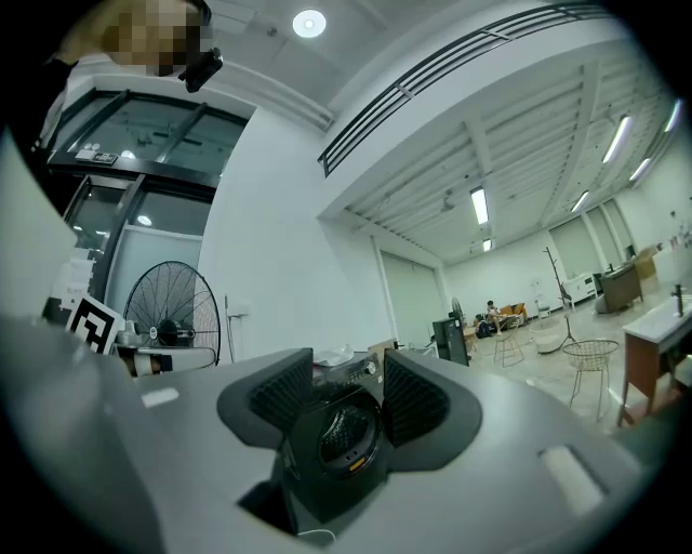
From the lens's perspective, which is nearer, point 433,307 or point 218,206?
point 218,206

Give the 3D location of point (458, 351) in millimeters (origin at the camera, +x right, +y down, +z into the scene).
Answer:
(1892, 1338, 2283)

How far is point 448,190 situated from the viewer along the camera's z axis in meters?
2.083

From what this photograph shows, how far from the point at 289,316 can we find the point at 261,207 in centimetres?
113.1

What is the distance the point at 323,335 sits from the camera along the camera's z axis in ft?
5.025

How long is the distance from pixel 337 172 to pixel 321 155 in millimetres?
1081

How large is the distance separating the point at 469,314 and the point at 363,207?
15.541ft

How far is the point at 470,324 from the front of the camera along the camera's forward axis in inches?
168.54

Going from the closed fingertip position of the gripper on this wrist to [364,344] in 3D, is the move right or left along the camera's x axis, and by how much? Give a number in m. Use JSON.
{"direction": "right", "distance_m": 0.225}

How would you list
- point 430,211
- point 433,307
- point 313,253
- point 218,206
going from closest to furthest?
point 218,206 → point 313,253 → point 430,211 → point 433,307

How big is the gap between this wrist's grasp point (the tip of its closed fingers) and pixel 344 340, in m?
1.715

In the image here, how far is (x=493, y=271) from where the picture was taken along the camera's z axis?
157.47 inches

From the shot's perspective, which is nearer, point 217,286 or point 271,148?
point 217,286

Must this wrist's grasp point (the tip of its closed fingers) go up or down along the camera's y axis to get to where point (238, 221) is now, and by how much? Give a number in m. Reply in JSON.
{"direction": "up", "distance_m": 0.514}

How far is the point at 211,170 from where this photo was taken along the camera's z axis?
5.662ft

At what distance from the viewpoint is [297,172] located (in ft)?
6.720

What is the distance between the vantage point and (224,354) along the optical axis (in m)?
0.913

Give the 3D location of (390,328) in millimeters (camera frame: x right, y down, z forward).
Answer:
(652, 836, 2298)

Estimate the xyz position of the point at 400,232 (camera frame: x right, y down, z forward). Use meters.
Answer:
(1.086, -0.800, 3.158)

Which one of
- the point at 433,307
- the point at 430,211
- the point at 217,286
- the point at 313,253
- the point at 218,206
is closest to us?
the point at 217,286

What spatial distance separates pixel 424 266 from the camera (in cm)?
464.4

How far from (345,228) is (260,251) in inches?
51.53

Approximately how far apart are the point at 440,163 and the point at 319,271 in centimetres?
194.2

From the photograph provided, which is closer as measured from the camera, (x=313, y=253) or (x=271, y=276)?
(x=271, y=276)

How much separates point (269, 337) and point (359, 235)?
1913 mm

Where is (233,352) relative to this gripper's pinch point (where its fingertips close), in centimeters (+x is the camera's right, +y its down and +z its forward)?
(-80.5, 52.3, 85.7)

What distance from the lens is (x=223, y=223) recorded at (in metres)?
1.199
